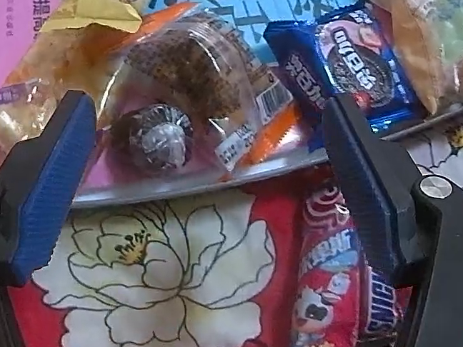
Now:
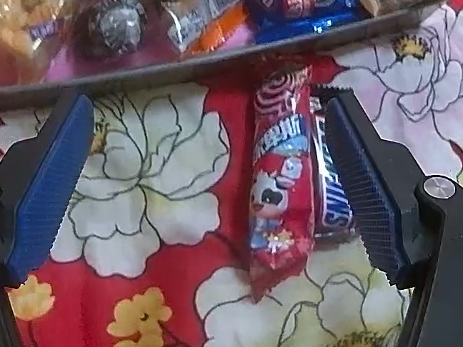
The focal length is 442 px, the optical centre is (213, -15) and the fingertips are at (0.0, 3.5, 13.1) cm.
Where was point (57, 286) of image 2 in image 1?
out of view
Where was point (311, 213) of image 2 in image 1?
[355, 325]
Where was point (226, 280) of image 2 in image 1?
out of view
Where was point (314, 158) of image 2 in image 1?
[361, 271]
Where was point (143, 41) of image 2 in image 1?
[189, 156]
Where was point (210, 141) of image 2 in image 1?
[255, 251]
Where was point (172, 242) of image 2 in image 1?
out of view
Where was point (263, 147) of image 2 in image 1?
[310, 262]
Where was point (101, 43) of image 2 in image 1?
[143, 158]
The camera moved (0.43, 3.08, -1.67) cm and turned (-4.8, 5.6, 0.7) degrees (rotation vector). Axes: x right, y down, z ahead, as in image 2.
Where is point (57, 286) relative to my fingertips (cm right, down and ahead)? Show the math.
In image 1: out of view, so can't triangulate
Depth by eye ≈ 14.2 cm
Right of the camera ≈ -6.4 cm
Down from the camera ≈ 12.4 cm
Offset = (right, down, depth) - fingertips = (-6.4, 12.4, 14.2) - (0.0, 3.5, 13.1) = (-6.4, 8.9, 1.1) cm
Would closing now pinch that exact spot? no
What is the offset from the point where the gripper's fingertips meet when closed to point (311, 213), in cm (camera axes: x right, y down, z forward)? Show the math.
In image 1: (355, 325)
Lens distortion: too large to triangulate
Depth by eye ≈ 16.9 cm
Right of the camera ≈ 4.2 cm
Down from the camera ≈ 9.8 cm
Offset = (right, down, depth) - fingertips = (4.2, 9.8, 16.9) - (0.0, 3.5, 13.1) = (4.2, 6.3, 3.8) cm
Would closing now pinch that exact spot? no
